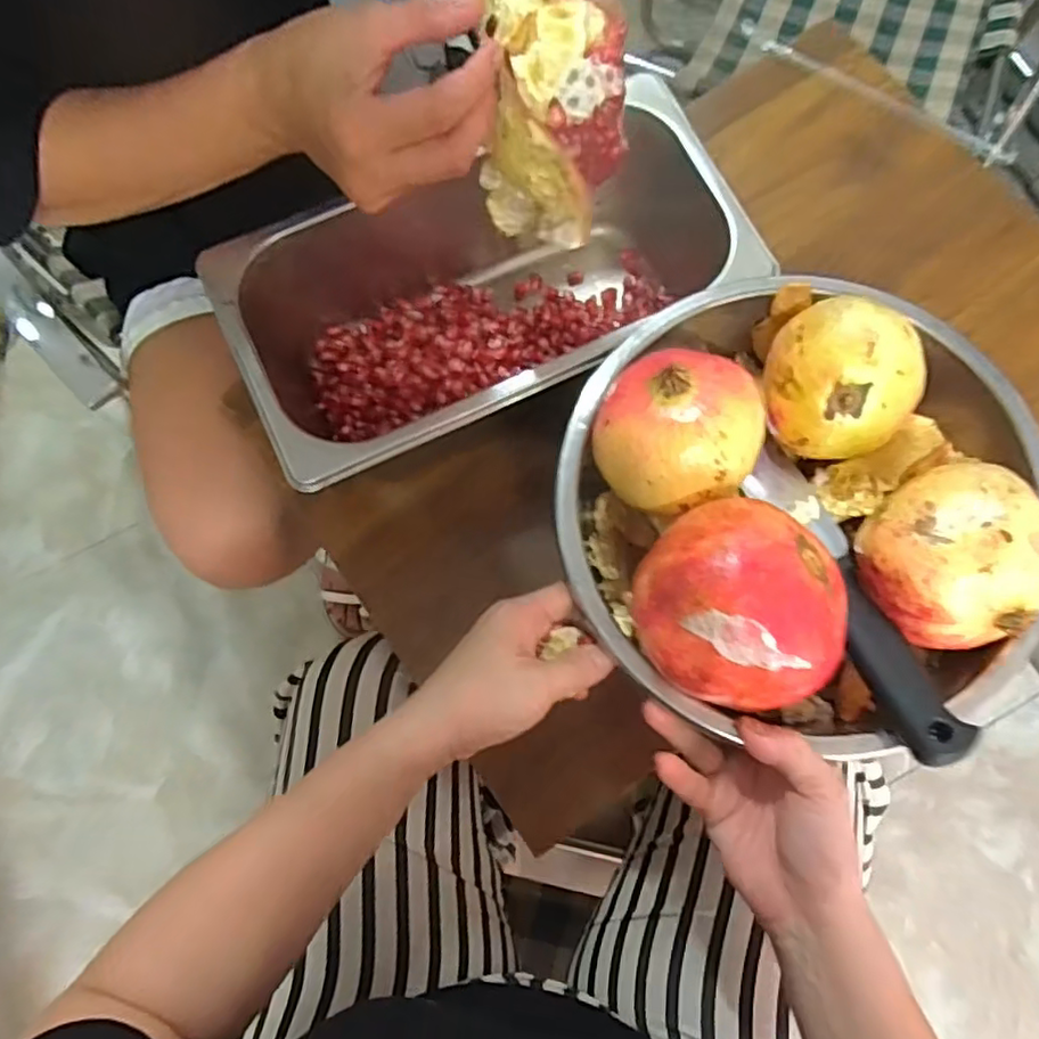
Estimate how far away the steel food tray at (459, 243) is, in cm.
46.5
